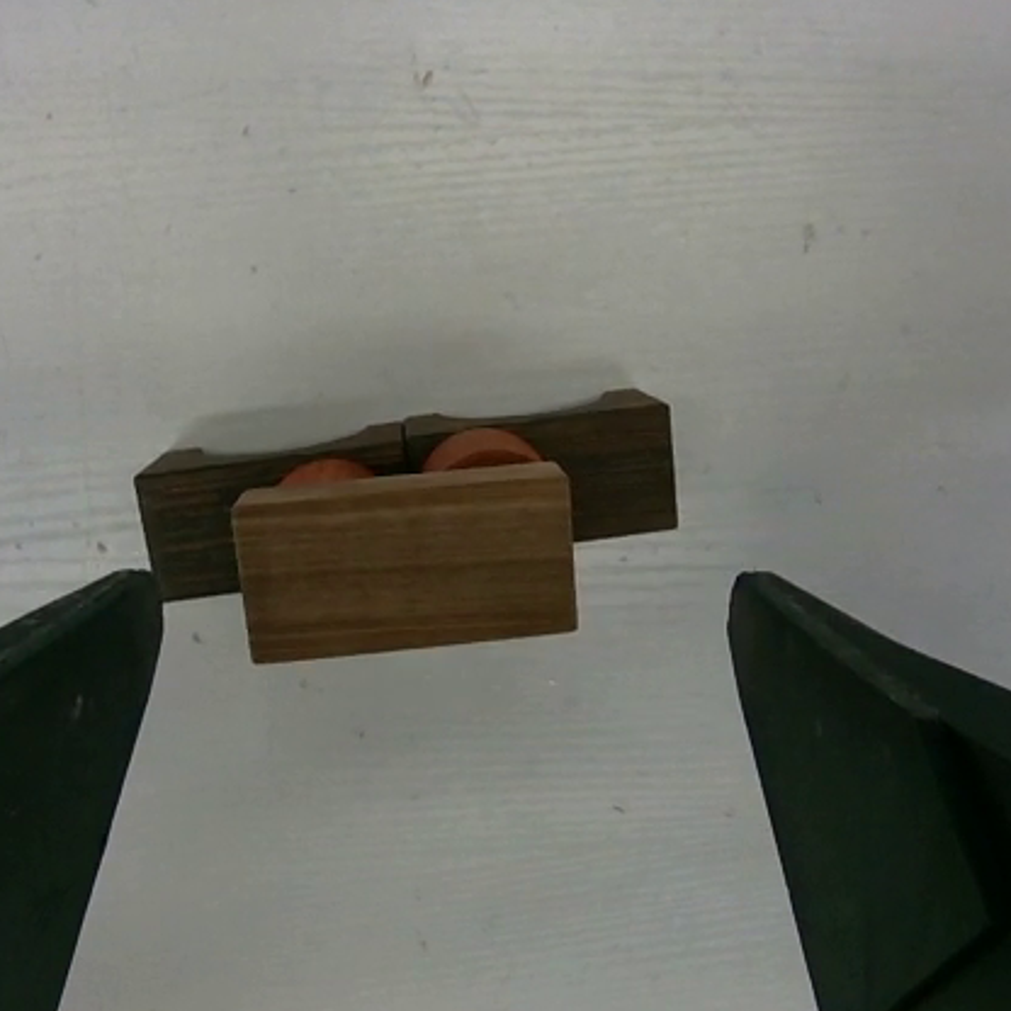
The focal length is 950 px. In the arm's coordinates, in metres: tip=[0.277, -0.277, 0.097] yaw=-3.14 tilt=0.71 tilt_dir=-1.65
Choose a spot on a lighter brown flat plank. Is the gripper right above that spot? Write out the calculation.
Lighter brown flat plank: at (404, 565)
Where the gripper would land: (430, 593)
Gap right in the picture ≈ -0.004 m
Gap up in the picture ≈ 0.005 m
Picture right, in the arm's axes = (cos(yaw), sin(yaw)) = (cos(-3.14), sin(-3.14)) = (-1.000, -0.002)
Picture up, in the arm's axes = (-sin(yaw), cos(yaw)) = (0.002, -1.000)
Move = gap right × picture right + gap up × picture up = -0.004 × (-1.000, -0.002) + 0.005 × (0.002, -1.000) = (0.004, -0.005) m
Target = tip + move = (0.277, -0.277) + (0.004, -0.005) = (0.281, -0.282) m
Distance to move = √(0.004² + (-0.005)²) = 0.006 m
Lined up (within 0.02 m)? 0.006 < 0.02, so yes
